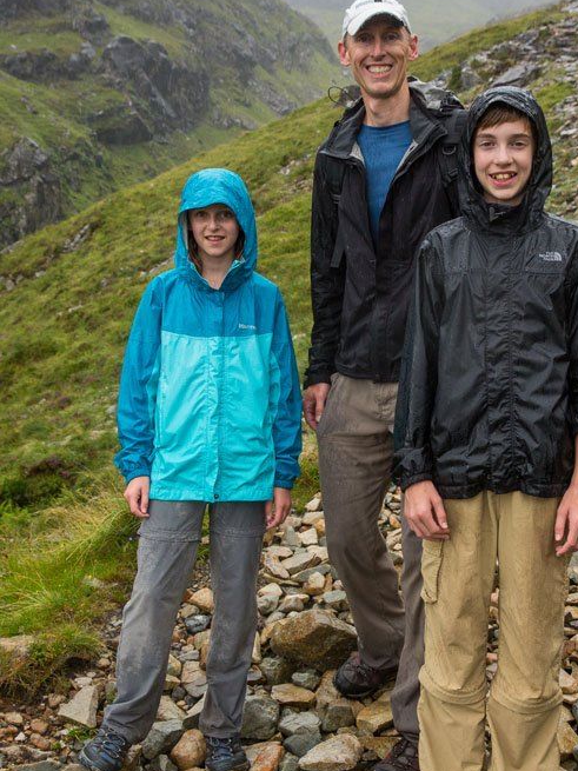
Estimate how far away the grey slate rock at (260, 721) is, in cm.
537.1
